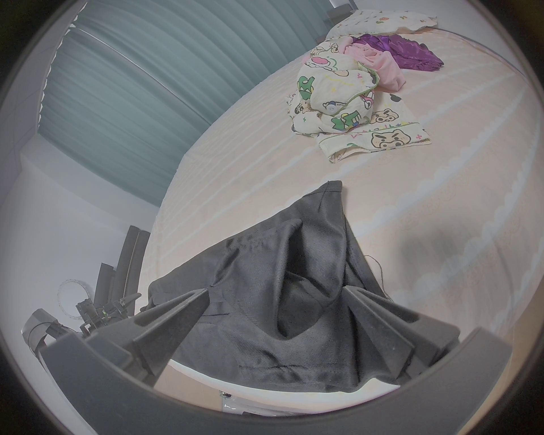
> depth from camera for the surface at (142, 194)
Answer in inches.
73.0
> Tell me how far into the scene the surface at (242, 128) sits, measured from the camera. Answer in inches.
18.7
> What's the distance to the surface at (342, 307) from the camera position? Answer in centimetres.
9.9
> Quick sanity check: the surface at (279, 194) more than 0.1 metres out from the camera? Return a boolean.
True
